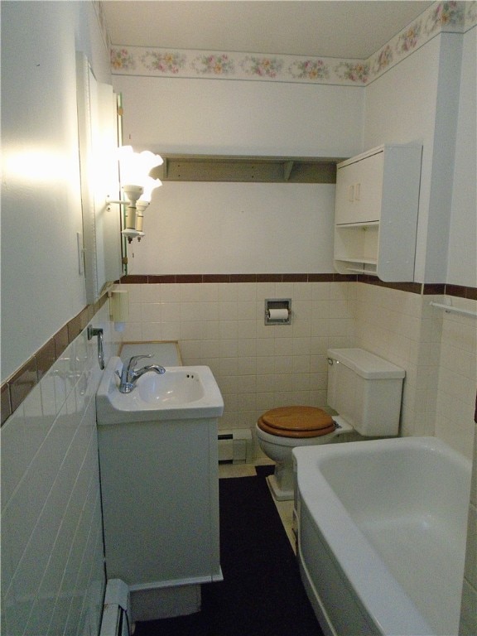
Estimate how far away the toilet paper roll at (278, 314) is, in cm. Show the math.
Opposite edges: (268, 314), (289, 314)
Physical size ≈ 13.1 cm
Apparent size = 289 − 268 = 21 px
Focal length ≈ 430 px
Distance = focal length × physical size ÷ apparent size = 430 × 13.1 ÷ 21 = 268.2 cm
